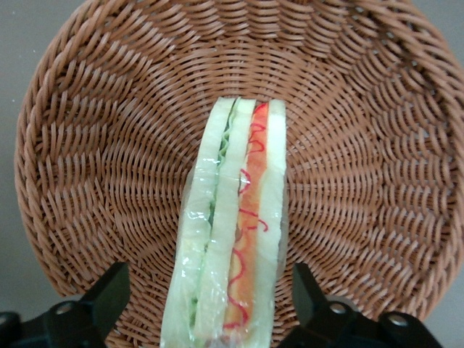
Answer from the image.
If the end effector should aim straight at the basket at (109, 145), what in-plane move is needed, in cm? Round it.
Answer: 8 cm to the left, 7 cm up
Say the depth of the basket at (109, 145). (in cm) Round it.
Answer: ~22 cm
